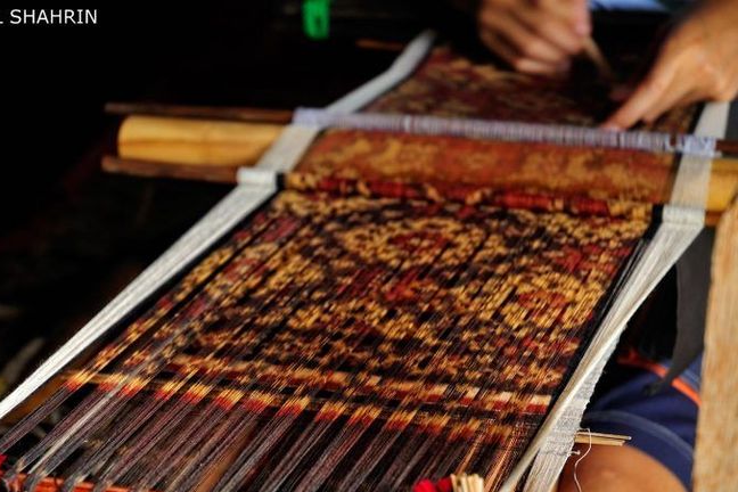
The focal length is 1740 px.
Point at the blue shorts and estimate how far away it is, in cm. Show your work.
Position in the image: (649, 412)
Edge pixels: (606, 370), (693, 450)
Size in the image = √((693 − 606)² + (450 − 370)²) = 118 px
Physical size ≈ 11.4 cm
Depth = focal length × physical size / size in the image = 1740 × 11.4 / 118 = 168.1 cm
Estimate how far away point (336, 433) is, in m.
1.324
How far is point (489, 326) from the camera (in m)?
1.452
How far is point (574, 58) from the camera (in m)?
1.975
